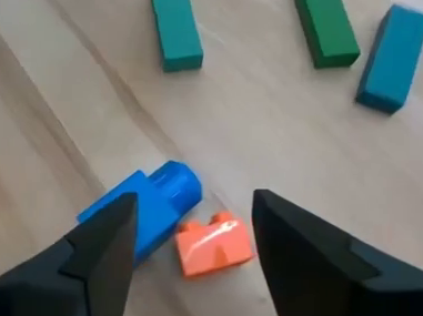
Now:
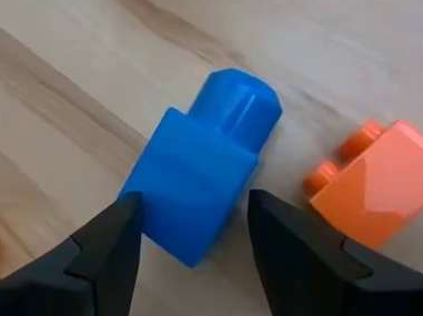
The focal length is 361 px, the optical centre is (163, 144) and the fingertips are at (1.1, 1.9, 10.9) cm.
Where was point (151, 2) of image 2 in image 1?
[138, 101]
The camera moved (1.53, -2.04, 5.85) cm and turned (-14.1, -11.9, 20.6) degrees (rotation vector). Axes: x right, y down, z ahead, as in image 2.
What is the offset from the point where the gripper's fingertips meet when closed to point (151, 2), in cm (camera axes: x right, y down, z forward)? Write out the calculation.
Same point in image 1: (138, 101)
Lens distortion: small
With the camera's turn undone = (138, 101) rotated by (14.1, 11.9, -20.6) degrees = (182, 6)
Shift in x = 182 - 151 = 31 px
Pixels from centre = 182 - 163 = 19 px
Depth = (focal length × move right - pixels from centre × move ahead) / shift = (361 × 1.53 - 19 × 5.85) / 31 = (552.33 - 111.15) / 31 = 441.18 / 31 = 14.2 cm
Right of the camera = (x - centre x) × depth / focal length = (151 - 163) × 14.2 / 361 = -0.5 cm
Down from the camera = (y - centre y) × depth / focal length = (2 - 144) × 14.2 / 361 = -5.6 cm
From the fingertips = (right, down, depth) - fingertips = (-0.5, -5.6, 14.2) - (1.1, 1.9, 10.9) = (-1.6, -7.5, 3.3) cm
Between the fingers? no
